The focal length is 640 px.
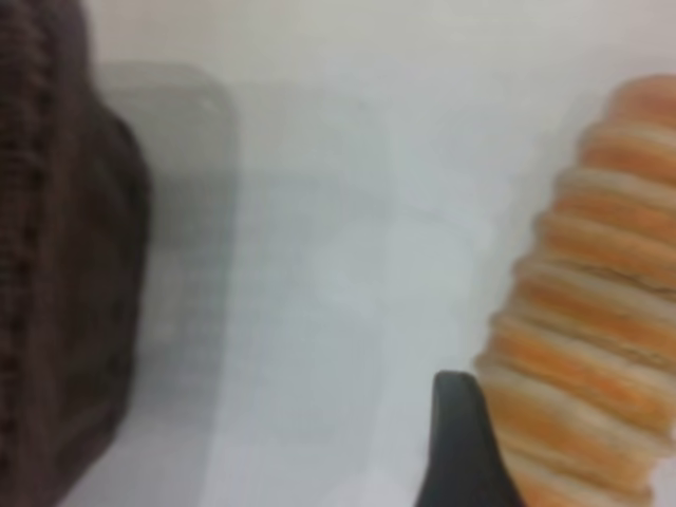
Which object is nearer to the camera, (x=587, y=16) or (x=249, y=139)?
(x=587, y=16)

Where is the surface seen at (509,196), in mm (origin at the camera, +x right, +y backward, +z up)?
(66, -241, 23)

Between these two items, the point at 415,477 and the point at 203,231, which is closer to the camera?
the point at 415,477

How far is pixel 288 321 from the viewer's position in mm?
256

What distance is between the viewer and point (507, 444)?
0.634ft

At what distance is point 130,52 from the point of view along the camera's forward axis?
0.948 feet

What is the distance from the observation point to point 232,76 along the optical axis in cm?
27.6

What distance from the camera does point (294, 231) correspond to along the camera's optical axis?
0.260 metres

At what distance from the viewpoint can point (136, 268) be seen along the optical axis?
0.862 feet

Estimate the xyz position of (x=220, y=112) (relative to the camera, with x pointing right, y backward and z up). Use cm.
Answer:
(-4.8, -27.5, 6.2)

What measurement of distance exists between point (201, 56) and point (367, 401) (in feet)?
0.533

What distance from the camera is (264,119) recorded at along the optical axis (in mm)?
269

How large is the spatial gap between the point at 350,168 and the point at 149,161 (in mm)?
89

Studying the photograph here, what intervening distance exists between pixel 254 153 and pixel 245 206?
2.3 centimetres

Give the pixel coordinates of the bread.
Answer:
[592, 316]

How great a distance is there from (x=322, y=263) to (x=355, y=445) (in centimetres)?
7.1

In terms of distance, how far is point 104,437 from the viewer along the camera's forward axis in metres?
0.248
